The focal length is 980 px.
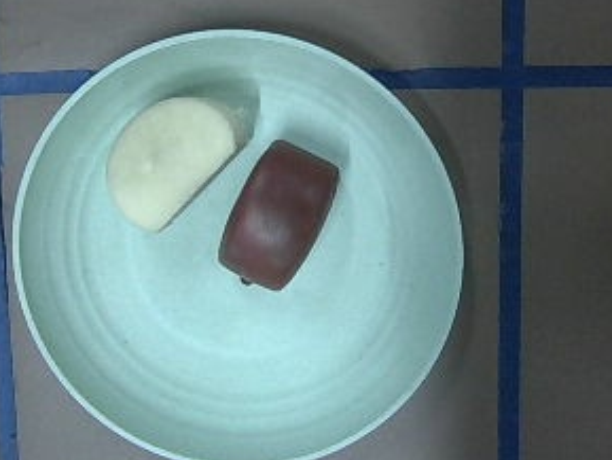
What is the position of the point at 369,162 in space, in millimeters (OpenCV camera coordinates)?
(29, -31, 444)

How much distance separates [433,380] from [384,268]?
60 millimetres

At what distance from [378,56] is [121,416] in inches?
7.99

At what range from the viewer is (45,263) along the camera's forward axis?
0.45 meters

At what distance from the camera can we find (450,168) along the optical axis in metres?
0.45

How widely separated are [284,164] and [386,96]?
2.05 inches

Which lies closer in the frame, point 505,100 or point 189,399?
point 505,100

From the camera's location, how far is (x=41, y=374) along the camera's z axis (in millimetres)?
483

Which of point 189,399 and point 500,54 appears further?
point 189,399

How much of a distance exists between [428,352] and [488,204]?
0.238 ft

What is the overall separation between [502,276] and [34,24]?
9.61 inches

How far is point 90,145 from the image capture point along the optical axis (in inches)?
17.59

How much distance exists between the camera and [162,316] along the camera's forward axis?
46.9 centimetres

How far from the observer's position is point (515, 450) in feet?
1.56

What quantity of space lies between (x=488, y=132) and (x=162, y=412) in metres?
0.20

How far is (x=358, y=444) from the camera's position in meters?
0.48

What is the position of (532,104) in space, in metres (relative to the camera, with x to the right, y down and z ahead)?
(0.102, -0.056, 0.438)

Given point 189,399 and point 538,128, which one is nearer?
point 538,128

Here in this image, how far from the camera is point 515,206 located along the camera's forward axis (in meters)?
0.45

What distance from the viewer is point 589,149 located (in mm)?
441

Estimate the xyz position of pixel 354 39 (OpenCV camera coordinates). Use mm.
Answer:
(22, -86, 437)
